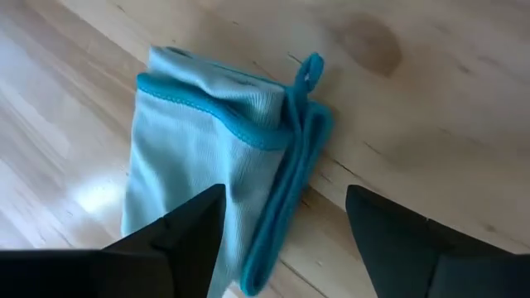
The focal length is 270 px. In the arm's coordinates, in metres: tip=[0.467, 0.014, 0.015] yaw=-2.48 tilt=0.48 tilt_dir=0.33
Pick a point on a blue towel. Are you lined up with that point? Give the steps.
Blue towel: at (211, 157)
Going straight down, the gripper lands at: (299, 191)
Error right in the image ≈ -0.039 m
Error up in the image ≈ 0.013 m
Image right, in the arm's axes = (cos(yaw), sin(yaw)) = (cos(-2.48), sin(-2.48)) = (-0.789, -0.614)
Image up, in the arm's axes = (-sin(yaw), cos(yaw)) = (0.614, -0.789)
Move = error right * image right + error up * image up = -0.039 * (-0.789, -0.614) + 0.013 * (0.614, -0.789) = (0.039, 0.014) m
Goal = tip + move = (0.467, 0.014) + (0.039, 0.014) = (0.506, 0.028) m
Length of the move = sqrt(0.039^2 + 0.014^2) = 0.041 m
Lined up (within 0.02 m)? 0.041 >= 0.02, so no
